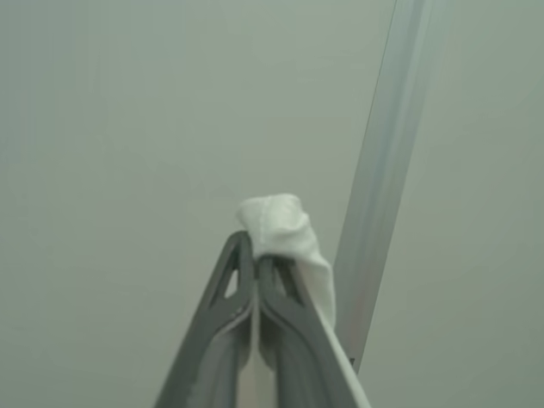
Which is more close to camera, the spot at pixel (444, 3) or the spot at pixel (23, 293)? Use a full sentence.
In the depth comparison of the spot at pixel (444, 3) and the spot at pixel (23, 293), the closer one is the spot at pixel (23, 293).
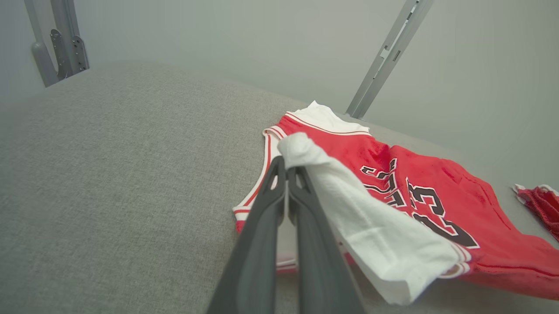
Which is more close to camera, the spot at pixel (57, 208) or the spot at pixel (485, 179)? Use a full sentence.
In the depth comparison of the spot at pixel (57, 208) and the spot at pixel (485, 179), the closer one is the spot at pixel (57, 208).
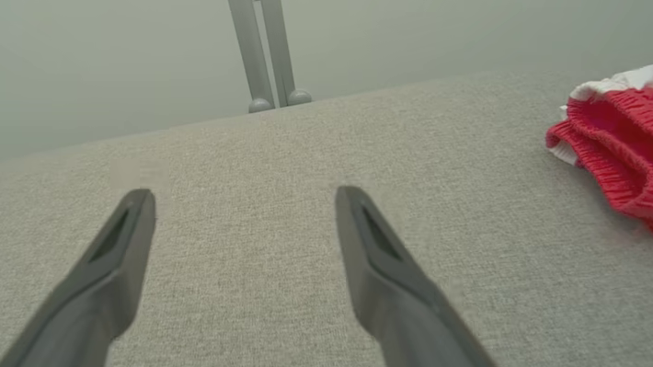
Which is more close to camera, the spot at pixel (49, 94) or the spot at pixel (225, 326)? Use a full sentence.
In the depth comparison of the spot at pixel (49, 94) and the spot at pixel (225, 326), the closer one is the spot at pixel (225, 326).
